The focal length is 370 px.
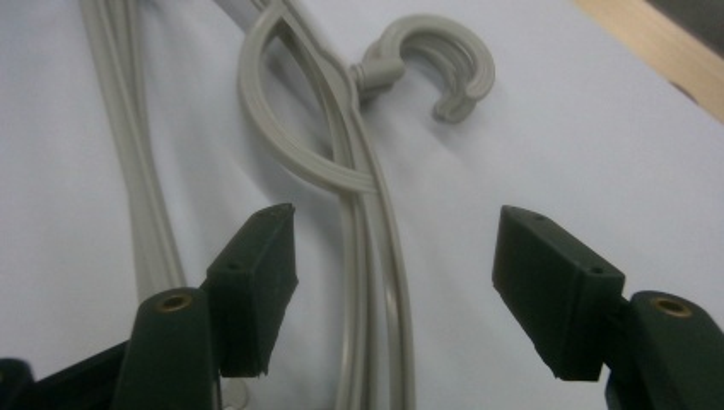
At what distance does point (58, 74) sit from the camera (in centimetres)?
20.6

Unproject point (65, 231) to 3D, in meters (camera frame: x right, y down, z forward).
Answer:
(-0.140, 0.013, 0.175)

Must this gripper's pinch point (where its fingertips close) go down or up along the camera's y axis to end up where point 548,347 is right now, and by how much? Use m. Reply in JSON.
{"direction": "down", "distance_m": 0.023}

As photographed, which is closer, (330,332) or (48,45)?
(330,332)

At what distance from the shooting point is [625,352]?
6.5 cm

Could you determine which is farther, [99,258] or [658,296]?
[99,258]

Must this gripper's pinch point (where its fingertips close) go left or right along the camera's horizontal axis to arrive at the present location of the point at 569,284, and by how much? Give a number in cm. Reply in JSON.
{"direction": "right", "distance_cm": 3.2}

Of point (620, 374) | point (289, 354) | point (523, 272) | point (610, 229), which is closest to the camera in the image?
point (620, 374)

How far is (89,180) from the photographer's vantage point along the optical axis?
185mm

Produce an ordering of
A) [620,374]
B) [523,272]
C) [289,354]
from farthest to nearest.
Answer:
1. [289,354]
2. [523,272]
3. [620,374]

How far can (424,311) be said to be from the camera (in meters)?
0.180

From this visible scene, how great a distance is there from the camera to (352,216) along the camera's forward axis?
0.574ft

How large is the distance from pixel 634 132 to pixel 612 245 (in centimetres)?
8.5

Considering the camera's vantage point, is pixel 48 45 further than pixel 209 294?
Yes

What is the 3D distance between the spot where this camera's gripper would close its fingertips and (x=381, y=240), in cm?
6.4

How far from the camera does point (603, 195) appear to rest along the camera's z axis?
0.217 m

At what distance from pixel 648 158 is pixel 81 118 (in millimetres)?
332

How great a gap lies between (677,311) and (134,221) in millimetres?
203

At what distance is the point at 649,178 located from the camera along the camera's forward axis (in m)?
0.225

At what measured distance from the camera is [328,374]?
0.540 ft

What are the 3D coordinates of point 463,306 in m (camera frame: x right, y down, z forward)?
(0.051, 0.050, 0.183)

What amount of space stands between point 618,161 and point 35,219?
320mm

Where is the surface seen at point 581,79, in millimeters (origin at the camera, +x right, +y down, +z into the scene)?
(149, -85, 250)

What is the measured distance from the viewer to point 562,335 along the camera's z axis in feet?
0.241

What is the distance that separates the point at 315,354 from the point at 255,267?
111 mm

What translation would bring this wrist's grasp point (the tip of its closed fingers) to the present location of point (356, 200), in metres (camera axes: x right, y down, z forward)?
(-0.011, -0.009, 0.062)

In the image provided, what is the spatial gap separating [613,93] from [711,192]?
3.30 inches
